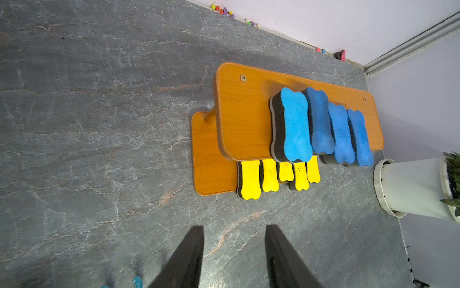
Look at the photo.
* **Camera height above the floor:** 0.277 m
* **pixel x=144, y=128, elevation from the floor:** 0.000 m
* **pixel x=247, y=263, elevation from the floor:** 0.000 m
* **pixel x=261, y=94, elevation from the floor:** 0.143 m
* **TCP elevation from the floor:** 0.182 m
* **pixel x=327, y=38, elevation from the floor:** 0.017 m
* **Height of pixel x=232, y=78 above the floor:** 0.143 m
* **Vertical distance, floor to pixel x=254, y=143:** 0.143 m
